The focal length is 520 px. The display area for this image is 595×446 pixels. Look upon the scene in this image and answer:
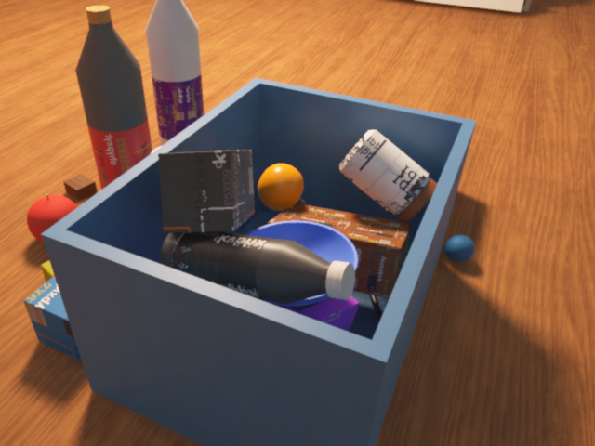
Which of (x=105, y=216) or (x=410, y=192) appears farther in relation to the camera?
(x=410, y=192)

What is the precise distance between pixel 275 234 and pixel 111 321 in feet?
0.653

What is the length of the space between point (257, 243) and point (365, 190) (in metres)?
0.234

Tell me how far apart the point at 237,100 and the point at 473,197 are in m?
0.464

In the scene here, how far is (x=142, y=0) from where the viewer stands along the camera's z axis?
189.0 centimetres

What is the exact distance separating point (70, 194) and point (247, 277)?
0.557 m

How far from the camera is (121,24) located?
1642mm

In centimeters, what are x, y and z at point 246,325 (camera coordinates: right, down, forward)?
(-3.7, 7.6, 37.8)

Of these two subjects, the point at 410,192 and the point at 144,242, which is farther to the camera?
the point at 410,192

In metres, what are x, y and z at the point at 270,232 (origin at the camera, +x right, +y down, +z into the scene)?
(-0.030, 0.011, 0.569)

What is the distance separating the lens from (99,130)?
2.354 feet

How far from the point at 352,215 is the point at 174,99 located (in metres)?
0.422

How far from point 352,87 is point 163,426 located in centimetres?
96.6

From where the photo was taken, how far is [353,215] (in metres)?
0.656

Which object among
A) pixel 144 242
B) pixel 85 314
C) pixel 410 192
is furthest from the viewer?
pixel 410 192

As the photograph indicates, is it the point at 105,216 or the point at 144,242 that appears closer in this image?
the point at 105,216

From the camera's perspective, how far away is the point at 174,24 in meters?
0.823

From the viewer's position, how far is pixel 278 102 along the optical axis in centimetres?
71.5

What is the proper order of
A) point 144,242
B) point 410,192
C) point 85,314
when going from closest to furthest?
point 85,314, point 144,242, point 410,192

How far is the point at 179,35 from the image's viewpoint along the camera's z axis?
0.829 meters

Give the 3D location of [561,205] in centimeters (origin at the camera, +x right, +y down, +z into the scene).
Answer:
(44.2, -2.9, 89.5)

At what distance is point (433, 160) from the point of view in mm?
671

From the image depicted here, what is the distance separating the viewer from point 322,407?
0.395m
